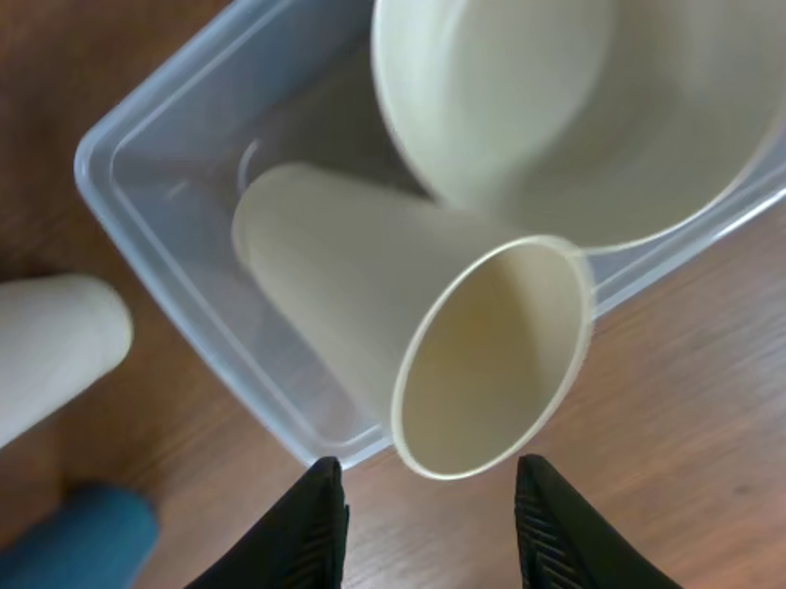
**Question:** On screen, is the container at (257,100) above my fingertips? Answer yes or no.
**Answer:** Yes

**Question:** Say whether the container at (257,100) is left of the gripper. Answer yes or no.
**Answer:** Yes

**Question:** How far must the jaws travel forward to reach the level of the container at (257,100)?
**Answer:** 25.1 cm

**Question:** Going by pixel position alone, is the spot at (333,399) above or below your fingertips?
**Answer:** Above

